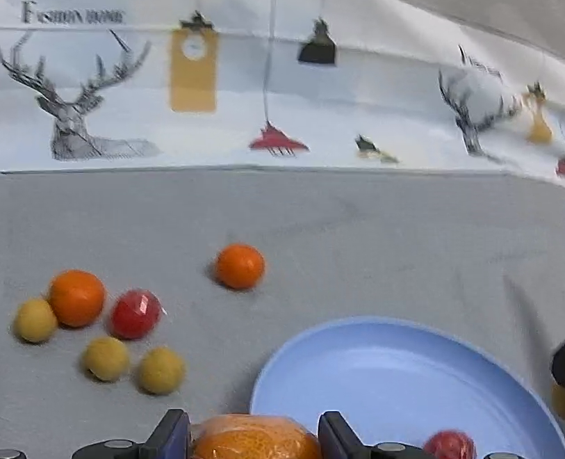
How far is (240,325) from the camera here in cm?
35.4

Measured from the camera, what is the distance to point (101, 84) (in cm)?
59.4

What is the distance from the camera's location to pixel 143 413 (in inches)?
10.47

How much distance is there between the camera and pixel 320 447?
0.127 m

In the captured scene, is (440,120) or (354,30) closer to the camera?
(354,30)

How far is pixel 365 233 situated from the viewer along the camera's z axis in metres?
0.506

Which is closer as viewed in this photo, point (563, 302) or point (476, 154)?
point (563, 302)

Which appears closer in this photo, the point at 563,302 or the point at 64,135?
the point at 563,302

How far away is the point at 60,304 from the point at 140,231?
136 millimetres

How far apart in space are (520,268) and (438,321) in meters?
0.176

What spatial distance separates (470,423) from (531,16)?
0.789 meters

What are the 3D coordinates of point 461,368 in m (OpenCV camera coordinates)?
(0.125, 0.093, 0.334)

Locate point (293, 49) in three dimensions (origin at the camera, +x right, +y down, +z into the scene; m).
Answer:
(0.016, -0.244, 0.671)

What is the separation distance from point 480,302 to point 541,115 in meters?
0.589

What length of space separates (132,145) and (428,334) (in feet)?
1.315

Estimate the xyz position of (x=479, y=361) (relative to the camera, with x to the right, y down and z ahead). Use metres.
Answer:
(0.138, 0.088, 0.331)

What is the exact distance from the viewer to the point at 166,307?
0.353 meters

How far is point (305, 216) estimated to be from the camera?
1.683 feet

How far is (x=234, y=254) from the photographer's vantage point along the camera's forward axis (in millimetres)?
394

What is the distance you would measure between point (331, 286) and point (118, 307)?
17.6 cm

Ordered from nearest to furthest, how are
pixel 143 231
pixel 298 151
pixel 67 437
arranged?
1. pixel 67 437
2. pixel 143 231
3. pixel 298 151

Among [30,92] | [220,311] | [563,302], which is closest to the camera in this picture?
[220,311]

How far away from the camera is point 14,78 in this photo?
1.741 ft
